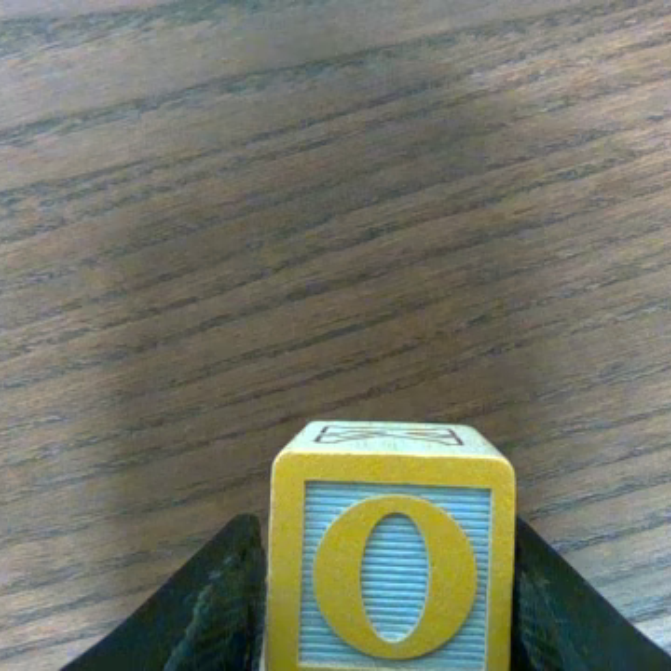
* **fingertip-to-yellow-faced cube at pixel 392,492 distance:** 0.028 m
